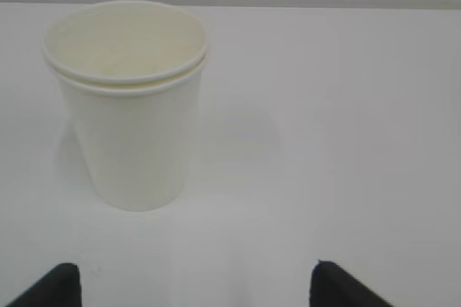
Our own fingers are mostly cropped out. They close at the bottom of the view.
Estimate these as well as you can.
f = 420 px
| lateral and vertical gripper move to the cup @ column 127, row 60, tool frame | left by 0.034 m; up by 0.053 m |
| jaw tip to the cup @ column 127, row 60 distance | 0.140 m |
